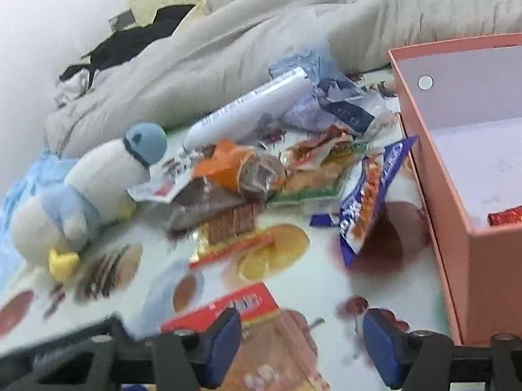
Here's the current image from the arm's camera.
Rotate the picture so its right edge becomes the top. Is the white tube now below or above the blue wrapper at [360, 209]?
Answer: Below
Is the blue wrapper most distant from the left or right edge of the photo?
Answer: Left
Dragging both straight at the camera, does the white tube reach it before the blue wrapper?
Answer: No
